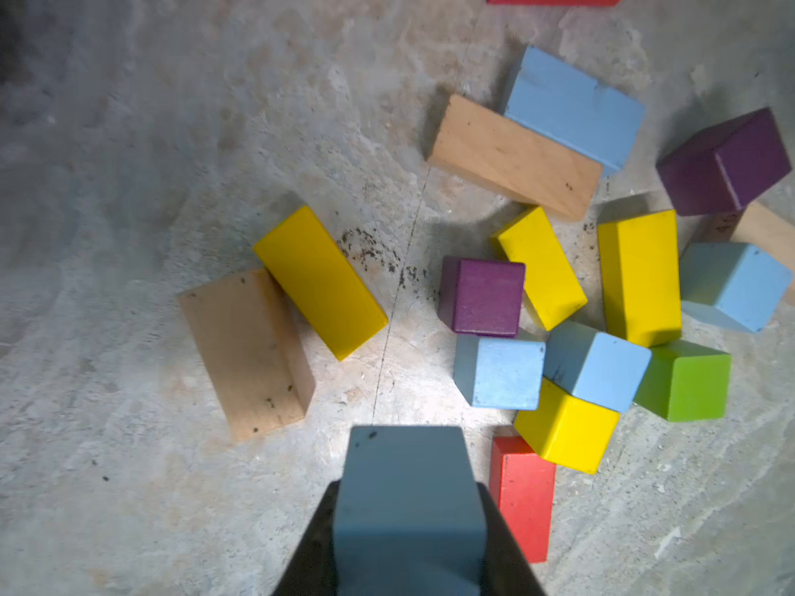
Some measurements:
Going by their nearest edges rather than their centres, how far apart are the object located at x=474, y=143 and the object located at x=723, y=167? 3.8 centimeters
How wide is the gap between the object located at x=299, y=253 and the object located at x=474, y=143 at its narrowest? 5.2 centimeters
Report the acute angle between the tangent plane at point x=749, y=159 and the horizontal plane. 1°
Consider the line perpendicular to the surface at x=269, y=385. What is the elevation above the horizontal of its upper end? 89°
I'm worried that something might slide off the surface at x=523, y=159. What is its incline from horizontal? 2°
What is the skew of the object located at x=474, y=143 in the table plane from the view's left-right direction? 20°
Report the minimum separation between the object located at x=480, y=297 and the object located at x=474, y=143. 2.7 centimeters
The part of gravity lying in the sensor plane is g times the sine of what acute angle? 10°
